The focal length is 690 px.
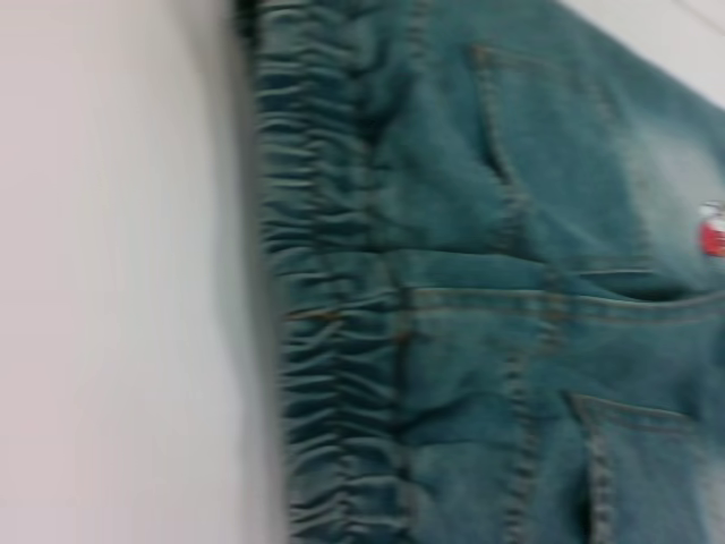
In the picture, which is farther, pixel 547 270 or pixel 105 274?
pixel 547 270

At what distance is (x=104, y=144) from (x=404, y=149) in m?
0.108

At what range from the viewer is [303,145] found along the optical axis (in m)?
0.247

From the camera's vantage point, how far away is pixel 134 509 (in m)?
0.184

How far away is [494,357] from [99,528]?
0.149m

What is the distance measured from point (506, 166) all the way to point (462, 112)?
3.3cm

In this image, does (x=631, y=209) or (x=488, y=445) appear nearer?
(x=488, y=445)

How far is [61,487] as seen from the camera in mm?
175

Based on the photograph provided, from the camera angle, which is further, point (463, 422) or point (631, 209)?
point (631, 209)

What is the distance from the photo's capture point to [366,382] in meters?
0.228

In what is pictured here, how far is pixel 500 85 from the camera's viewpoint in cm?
33.5

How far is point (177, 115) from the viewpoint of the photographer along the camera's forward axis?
0.225 m

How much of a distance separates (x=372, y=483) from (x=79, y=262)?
111 mm

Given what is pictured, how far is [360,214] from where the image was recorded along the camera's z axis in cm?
24.9

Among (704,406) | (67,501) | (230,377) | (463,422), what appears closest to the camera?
(67,501)

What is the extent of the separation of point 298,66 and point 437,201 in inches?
2.80

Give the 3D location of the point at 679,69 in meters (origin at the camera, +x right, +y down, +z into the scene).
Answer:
(0.227, -0.144, 0.489)

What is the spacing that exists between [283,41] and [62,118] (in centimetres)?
8.3

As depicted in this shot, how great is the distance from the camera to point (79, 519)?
17.5 centimetres

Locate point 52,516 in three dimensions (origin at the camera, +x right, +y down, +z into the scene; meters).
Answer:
(-0.074, 0.060, 0.172)

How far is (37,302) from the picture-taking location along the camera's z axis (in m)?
0.183

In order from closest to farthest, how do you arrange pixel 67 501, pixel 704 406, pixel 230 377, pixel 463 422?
pixel 67 501, pixel 230 377, pixel 463 422, pixel 704 406

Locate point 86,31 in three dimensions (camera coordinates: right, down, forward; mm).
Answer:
(-82, -75, 213)
